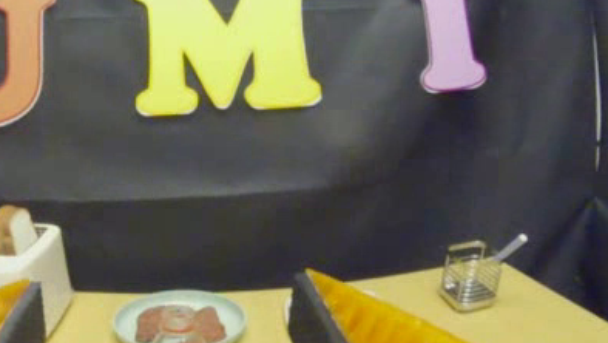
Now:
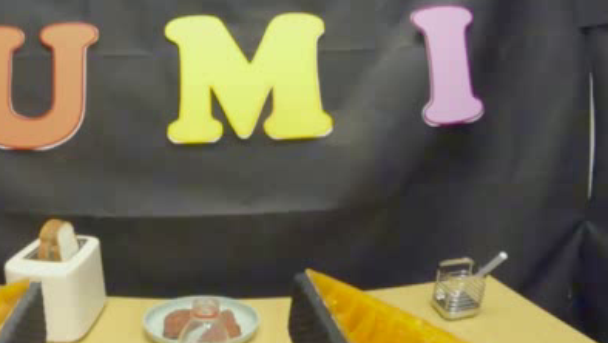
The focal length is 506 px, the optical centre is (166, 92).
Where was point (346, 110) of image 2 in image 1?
[336, 76]
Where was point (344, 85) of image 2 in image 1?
[333, 48]
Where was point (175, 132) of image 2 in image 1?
[144, 103]
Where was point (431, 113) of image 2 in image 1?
[429, 79]
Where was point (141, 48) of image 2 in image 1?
[104, 10]
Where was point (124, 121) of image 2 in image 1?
[87, 92]
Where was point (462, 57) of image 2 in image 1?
[461, 18]
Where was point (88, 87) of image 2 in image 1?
[46, 54]
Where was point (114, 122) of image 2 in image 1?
[77, 94]
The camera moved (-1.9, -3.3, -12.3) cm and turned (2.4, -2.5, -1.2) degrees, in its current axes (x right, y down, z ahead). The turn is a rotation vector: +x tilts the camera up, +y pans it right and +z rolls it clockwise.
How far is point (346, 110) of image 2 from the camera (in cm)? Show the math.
Same point in image 1: (336, 76)
Lens distortion: too large to triangulate
Estimated depth ~ 106.2 cm
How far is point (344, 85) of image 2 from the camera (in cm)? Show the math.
Same point in image 1: (333, 48)
Lens distortion: too large to triangulate
Estimated depth ~ 107.1 cm
